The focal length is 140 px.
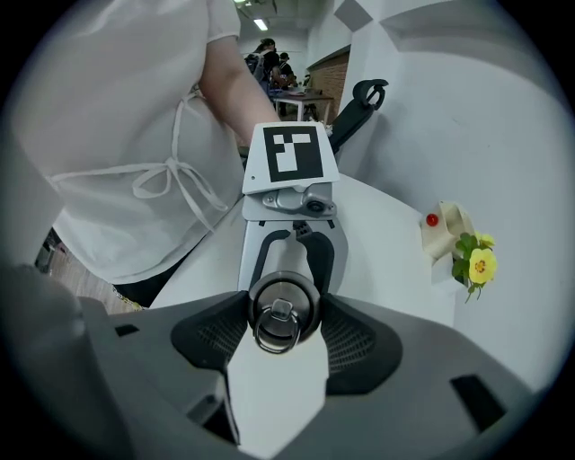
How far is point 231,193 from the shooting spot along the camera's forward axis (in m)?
0.308

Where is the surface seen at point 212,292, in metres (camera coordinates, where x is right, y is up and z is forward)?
(-0.140, -0.119, 0.217)

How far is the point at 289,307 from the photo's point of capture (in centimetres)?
8.1

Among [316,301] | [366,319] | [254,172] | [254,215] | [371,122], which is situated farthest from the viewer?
[371,122]

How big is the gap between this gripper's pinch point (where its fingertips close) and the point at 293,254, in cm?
15.4

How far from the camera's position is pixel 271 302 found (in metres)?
0.087

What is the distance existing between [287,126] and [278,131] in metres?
0.011

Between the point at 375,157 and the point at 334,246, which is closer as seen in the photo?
the point at 334,246

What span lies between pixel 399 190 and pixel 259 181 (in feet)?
2.777

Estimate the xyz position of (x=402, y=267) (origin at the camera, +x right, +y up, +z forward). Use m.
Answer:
(0.249, -0.085, 0.237)

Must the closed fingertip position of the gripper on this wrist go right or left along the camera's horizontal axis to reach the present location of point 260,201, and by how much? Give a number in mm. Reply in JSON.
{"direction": "left", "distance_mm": 23}

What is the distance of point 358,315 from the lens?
5.3cm

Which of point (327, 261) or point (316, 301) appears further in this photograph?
point (327, 261)

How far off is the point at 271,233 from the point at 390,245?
0.920 ft

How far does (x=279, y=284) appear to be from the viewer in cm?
9.2

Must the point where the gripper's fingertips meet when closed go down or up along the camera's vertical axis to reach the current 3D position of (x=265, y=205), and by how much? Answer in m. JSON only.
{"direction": "up", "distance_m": 0.076}

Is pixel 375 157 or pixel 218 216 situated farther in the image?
pixel 375 157

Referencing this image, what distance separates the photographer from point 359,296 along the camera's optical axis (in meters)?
0.214

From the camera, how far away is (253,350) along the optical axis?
16.8 centimetres

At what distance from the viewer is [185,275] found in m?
0.231

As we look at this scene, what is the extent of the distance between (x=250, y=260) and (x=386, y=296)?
25.8 cm

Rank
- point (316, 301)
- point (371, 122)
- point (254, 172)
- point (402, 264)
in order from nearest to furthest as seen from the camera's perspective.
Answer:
1. point (316, 301)
2. point (254, 172)
3. point (402, 264)
4. point (371, 122)

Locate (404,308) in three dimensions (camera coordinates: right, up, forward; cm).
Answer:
(22.8, -15.7, 19.3)

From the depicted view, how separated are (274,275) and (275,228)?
59 millimetres

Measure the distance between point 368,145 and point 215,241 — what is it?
1196mm

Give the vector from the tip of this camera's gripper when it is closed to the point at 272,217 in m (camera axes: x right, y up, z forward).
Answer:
(-0.009, 0.064, 0.036)

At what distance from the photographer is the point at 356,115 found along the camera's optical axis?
1.558 ft
